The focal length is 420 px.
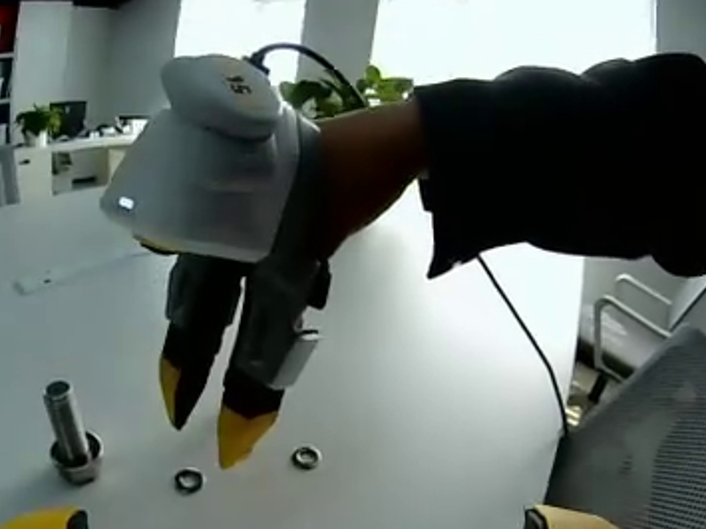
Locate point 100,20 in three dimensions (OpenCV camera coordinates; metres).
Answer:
(-2.824, -3.125, 3.815)

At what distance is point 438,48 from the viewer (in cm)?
253.0

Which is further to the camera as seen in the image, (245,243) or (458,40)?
(458,40)

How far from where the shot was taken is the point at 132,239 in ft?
2.117

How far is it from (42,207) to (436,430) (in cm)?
95.9

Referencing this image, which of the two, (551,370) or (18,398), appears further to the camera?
(551,370)

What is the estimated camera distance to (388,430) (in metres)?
0.321

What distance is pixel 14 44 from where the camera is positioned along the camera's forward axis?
2.887 meters

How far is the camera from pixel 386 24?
2.643 metres

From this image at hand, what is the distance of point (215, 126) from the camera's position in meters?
0.125

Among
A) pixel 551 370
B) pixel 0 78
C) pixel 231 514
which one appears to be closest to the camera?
pixel 231 514

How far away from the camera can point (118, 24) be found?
3.933 metres

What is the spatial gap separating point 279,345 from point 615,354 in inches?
58.70

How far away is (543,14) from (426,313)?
8.362 feet

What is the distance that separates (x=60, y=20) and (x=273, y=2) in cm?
262.8

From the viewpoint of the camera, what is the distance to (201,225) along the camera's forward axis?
0.450 ft

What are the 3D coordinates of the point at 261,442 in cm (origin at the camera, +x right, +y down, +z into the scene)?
(-6.5, 12.8, 28.0)

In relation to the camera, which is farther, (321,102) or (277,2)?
(277,2)

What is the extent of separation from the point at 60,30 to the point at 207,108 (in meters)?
5.282

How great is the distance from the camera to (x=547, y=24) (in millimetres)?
2135

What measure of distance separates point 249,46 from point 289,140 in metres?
3.727

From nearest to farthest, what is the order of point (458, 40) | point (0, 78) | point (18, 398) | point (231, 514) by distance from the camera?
1. point (231, 514)
2. point (18, 398)
3. point (458, 40)
4. point (0, 78)

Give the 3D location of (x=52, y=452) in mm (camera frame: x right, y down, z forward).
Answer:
(-187, 113, 195)
